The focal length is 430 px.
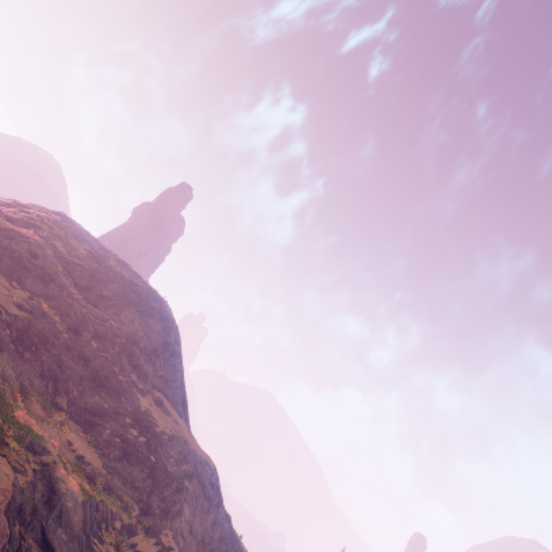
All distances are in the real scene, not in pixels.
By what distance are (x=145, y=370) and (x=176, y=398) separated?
6.74m

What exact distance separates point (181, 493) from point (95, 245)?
137 feet

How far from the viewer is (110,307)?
162 feet

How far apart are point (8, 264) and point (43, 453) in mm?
21100

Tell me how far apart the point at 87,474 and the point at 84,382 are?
970 centimetres

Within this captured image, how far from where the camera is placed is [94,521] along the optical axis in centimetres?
2506

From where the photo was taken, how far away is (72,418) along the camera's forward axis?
107 ft

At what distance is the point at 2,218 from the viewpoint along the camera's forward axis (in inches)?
1806

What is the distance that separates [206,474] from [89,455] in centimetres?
1611

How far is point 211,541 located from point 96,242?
148 ft

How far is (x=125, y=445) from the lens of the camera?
1369 inches

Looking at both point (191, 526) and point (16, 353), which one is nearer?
point (16, 353)

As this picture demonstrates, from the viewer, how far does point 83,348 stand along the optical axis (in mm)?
38960

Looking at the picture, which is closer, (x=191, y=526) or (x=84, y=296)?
(x=191, y=526)

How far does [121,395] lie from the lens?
129ft

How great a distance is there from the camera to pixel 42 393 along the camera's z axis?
3121 cm

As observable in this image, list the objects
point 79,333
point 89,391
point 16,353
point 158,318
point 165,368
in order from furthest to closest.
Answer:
point 158,318 → point 165,368 → point 79,333 → point 89,391 → point 16,353

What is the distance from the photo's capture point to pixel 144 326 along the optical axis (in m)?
52.5

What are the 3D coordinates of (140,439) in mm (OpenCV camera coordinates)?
(-11550, 13745, 37141)

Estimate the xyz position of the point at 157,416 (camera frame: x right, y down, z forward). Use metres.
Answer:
(-11.65, 13.66, 42.92)

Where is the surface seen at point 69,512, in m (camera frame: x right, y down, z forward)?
(-10.81, 12.30, 23.04)

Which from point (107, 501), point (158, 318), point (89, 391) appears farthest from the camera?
point (158, 318)

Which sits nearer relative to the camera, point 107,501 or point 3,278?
point 107,501
